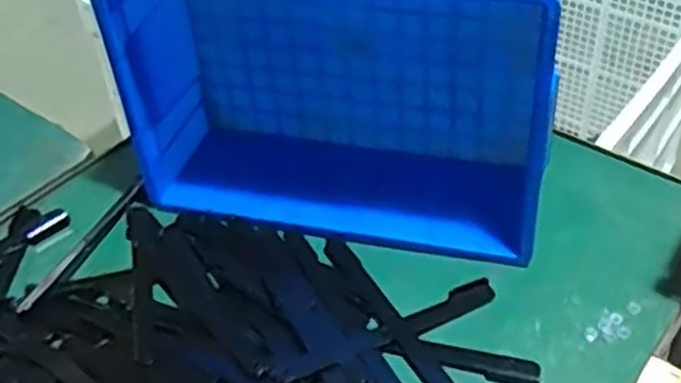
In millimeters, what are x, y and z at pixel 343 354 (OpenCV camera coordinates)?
(3, 138, 690)

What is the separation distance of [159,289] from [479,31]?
0.380 metres

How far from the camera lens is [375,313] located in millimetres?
723

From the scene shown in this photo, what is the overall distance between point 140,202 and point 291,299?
211 millimetres

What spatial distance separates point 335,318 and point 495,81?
0.898 ft

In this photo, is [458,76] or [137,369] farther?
[458,76]

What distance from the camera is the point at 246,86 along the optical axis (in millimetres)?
840

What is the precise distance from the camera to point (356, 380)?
67.7 cm

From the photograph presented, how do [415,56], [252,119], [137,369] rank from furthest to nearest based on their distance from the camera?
[252,119] → [415,56] → [137,369]

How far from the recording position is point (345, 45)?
2.521 feet

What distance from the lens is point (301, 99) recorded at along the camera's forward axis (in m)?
0.853

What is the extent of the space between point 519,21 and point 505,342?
0.940 feet

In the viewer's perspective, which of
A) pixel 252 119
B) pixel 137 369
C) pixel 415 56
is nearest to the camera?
pixel 137 369

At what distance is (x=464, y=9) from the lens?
0.716 m

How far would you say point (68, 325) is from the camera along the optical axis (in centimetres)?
73.1

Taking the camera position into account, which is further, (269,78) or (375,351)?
(269,78)

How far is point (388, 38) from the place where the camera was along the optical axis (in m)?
0.758

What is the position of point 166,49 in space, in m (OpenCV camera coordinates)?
(-0.167, -0.137, 0.775)

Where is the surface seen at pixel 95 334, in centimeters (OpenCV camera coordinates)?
(-21.6, 12.6, 73.0)

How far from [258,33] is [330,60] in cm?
8.0

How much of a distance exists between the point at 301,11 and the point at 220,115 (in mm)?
150

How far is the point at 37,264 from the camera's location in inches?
31.26

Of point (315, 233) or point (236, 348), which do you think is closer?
point (236, 348)
